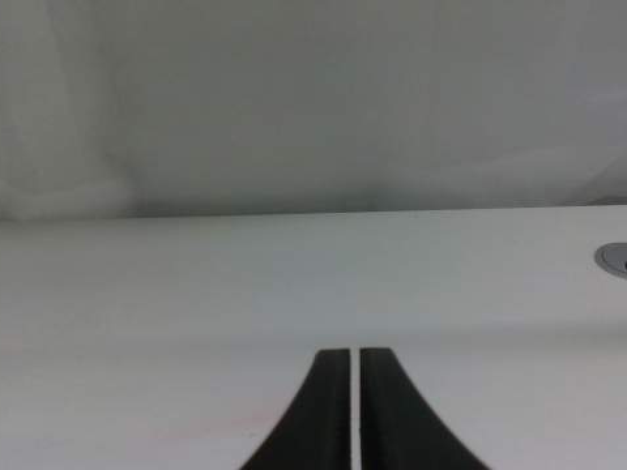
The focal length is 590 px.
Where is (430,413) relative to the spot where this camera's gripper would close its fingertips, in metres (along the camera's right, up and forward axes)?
(0.008, 0.006, -0.029)

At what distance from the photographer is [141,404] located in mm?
374

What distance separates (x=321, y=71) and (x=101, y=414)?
338 mm

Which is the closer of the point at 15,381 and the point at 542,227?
the point at 15,381

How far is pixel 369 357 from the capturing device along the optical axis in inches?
4.33

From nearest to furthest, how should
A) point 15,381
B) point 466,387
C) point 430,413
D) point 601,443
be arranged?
point 430,413 → point 601,443 → point 466,387 → point 15,381

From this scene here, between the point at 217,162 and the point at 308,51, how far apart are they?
0.464ft

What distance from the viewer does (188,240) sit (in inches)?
21.96

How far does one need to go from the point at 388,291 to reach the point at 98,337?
0.219 metres

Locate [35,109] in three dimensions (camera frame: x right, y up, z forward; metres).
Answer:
(-0.258, 0.117, 0.559)

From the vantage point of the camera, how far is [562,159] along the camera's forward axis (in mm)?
576

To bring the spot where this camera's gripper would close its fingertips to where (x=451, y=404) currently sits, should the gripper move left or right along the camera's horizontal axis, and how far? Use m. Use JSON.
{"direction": "right", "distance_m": 0.073}

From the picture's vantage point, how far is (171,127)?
1.860 ft

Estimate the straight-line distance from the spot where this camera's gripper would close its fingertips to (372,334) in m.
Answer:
0.302

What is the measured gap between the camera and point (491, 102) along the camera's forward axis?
54.7 cm

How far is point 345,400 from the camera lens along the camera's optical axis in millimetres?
94

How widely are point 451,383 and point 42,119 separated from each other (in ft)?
1.451

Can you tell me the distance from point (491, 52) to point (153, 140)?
324 millimetres

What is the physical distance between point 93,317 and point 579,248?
40.1 cm

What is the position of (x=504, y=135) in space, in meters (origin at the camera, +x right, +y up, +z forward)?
(0.184, 0.096, 0.564)

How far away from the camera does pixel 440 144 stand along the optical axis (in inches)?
22.41

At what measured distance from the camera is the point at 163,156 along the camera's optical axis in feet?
1.912

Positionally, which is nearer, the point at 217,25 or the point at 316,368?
the point at 316,368

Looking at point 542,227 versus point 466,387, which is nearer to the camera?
point 466,387

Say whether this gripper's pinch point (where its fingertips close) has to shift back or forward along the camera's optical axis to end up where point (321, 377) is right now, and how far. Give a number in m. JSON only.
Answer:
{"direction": "back", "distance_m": 0.017}

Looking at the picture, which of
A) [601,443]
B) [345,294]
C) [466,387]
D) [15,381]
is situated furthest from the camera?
[345,294]

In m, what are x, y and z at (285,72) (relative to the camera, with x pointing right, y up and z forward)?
(-0.025, 0.147, 0.537)
